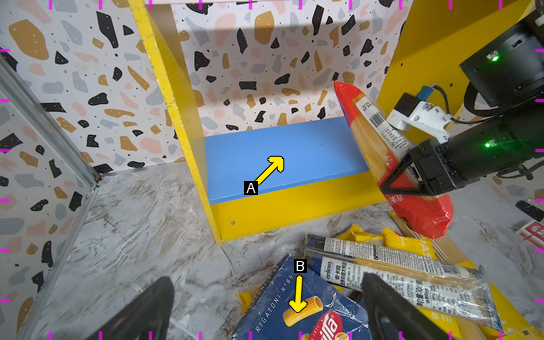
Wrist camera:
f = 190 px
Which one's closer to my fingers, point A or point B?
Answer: Point B.
